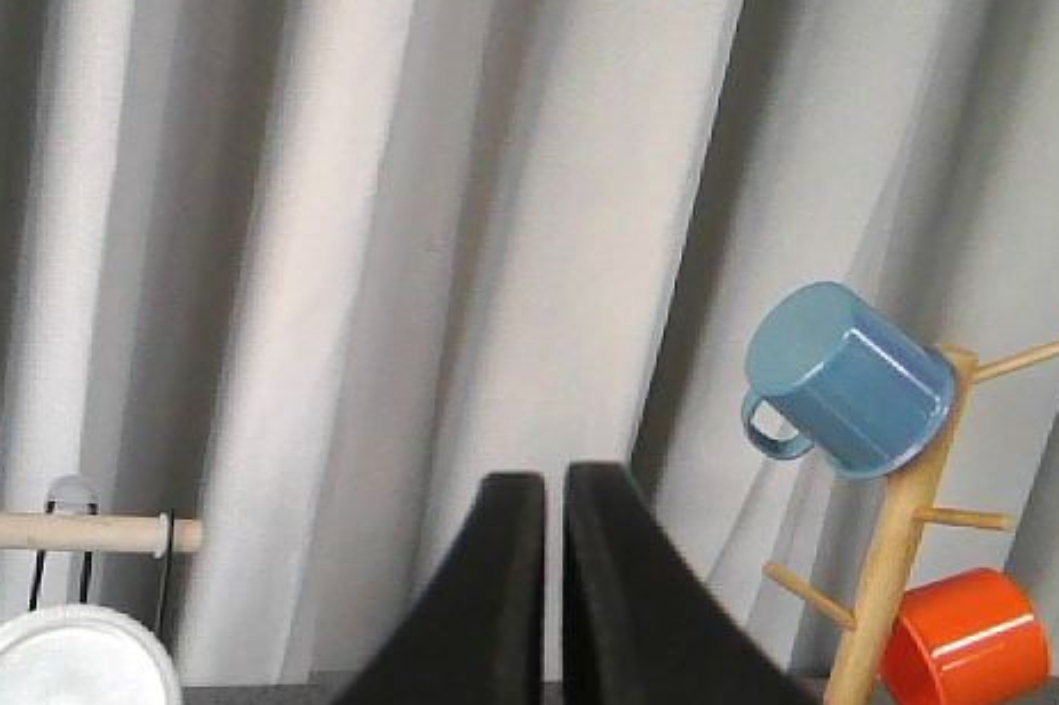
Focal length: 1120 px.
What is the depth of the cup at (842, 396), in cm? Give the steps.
Physical size ≈ 9.5 cm
Edge pixels: (753, 334), (918, 449)
Size in the image = sqrt((918 - 753)^2 + (449 - 334)^2) = 201 px
Depth = focal length * physical size / size in the image = 1120 * 9.5 / 201 = 52.9 cm
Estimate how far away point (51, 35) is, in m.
0.503
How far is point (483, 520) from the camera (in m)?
0.100
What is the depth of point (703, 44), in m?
0.598
